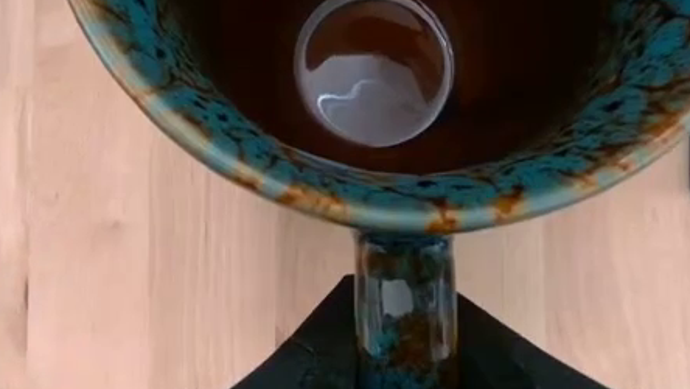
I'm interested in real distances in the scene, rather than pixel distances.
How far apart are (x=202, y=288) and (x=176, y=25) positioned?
0.357ft

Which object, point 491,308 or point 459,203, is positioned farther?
point 491,308

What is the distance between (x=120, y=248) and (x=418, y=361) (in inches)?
5.54

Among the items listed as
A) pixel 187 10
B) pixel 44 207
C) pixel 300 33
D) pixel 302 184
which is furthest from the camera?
pixel 44 207

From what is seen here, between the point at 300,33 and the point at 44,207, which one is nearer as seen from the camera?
the point at 300,33

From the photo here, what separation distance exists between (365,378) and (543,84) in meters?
0.08

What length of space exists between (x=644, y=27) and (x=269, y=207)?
125mm

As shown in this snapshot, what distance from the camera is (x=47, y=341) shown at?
17.7 cm

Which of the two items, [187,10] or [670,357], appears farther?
[670,357]

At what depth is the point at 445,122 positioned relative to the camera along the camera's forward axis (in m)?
0.15

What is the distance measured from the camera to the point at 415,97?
152mm

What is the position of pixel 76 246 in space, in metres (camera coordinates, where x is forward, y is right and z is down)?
(0.180, -0.097, 0.019)

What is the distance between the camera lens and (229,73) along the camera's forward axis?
0.387ft

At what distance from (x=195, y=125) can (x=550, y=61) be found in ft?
0.28

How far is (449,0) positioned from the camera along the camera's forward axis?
0.14m

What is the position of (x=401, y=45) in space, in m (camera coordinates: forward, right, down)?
(0.151, 0.017, -0.044)

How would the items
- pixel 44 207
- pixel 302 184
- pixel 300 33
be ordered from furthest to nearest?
1. pixel 44 207
2. pixel 300 33
3. pixel 302 184

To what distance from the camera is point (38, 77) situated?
18.8cm

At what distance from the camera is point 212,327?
0.572ft

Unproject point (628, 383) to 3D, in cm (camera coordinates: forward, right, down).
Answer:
(16.5, 9.5, 6.3)

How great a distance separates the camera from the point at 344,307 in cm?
8.5

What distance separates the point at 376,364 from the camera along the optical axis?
2.86 inches
